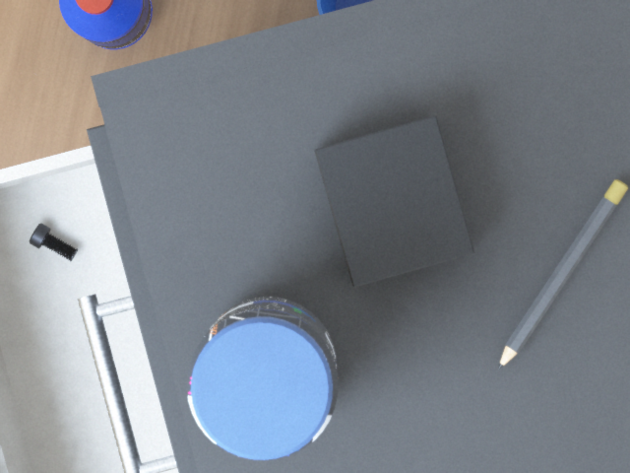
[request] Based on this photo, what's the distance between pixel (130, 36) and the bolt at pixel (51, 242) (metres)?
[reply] About 0.40 meters
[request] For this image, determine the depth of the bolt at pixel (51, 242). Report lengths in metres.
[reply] About 1.31 meters
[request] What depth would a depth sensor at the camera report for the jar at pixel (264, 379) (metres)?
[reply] About 0.92 meters
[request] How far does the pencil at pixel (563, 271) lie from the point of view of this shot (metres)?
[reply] About 1.05 meters
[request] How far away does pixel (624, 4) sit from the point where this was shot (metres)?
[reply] About 1.05 meters
